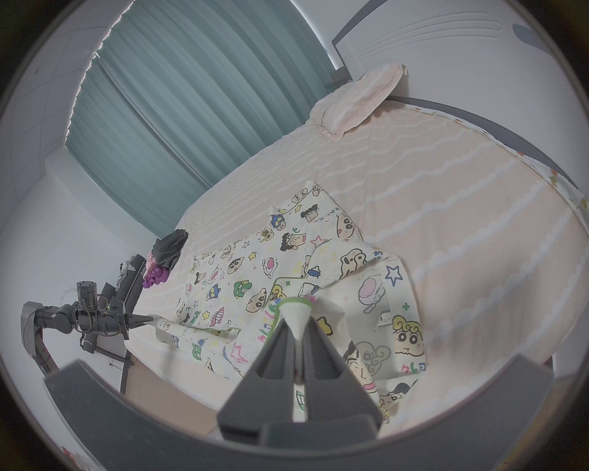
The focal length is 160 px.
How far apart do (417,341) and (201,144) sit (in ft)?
6.29

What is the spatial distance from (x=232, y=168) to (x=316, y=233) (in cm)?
162.9

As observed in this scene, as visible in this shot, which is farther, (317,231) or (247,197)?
(247,197)

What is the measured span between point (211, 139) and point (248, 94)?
563 millimetres

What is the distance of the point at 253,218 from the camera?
1.593 feet

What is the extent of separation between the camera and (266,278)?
302mm

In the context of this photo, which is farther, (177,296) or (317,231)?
(177,296)

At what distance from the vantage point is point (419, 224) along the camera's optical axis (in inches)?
7.72

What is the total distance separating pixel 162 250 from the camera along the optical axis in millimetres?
688

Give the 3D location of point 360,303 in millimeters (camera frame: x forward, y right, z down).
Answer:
(184, 85, 85)

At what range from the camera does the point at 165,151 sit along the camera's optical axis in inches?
51.13

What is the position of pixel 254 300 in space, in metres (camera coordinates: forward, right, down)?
(0.271, -0.073, 0.117)

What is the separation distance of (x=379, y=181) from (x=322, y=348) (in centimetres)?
32.0

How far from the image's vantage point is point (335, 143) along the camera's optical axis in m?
0.51

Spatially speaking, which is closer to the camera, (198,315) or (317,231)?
(317,231)

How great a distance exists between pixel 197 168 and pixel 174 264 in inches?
50.31

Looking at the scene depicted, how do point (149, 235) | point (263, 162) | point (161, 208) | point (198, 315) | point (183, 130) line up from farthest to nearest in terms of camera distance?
1. point (149, 235)
2. point (161, 208)
3. point (183, 130)
4. point (263, 162)
5. point (198, 315)

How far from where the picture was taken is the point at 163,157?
52.61 inches

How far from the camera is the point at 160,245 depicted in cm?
70.0

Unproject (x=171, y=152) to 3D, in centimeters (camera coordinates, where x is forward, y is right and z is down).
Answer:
(132.2, -133.0, -90.4)

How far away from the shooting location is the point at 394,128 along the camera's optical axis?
1.232 feet

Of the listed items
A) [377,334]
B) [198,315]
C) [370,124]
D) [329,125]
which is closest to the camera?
[377,334]

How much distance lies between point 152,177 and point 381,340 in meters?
2.42
